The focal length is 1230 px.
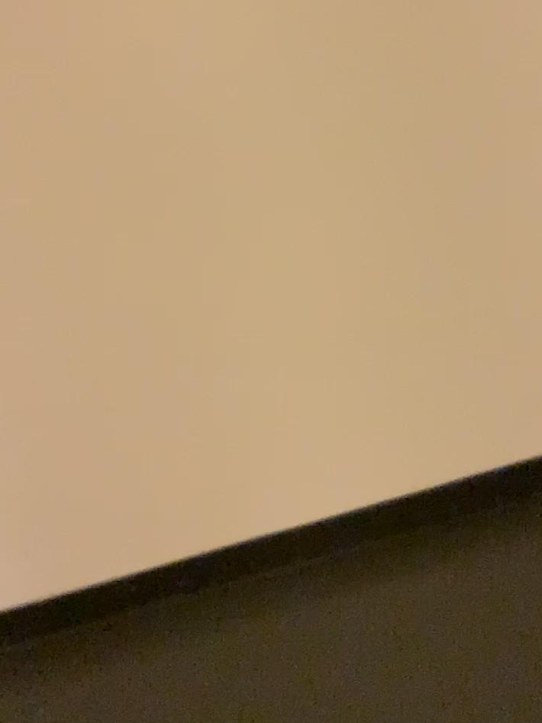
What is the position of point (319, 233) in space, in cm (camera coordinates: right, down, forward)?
(11, -29, 274)

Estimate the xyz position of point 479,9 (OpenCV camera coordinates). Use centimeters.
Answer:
(46, -77, 263)

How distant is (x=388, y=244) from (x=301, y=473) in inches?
22.6

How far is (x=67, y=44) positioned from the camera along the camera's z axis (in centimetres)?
252

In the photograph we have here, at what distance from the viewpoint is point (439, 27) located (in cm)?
263

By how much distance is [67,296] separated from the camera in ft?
8.83

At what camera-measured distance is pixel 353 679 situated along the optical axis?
2496 mm

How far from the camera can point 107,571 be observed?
2923mm

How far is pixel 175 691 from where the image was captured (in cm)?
260

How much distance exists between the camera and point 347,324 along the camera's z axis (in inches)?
111

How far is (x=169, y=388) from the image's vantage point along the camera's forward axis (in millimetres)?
2795

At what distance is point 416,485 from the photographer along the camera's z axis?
297 cm

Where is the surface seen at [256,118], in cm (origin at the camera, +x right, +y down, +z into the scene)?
(-3, -52, 263)
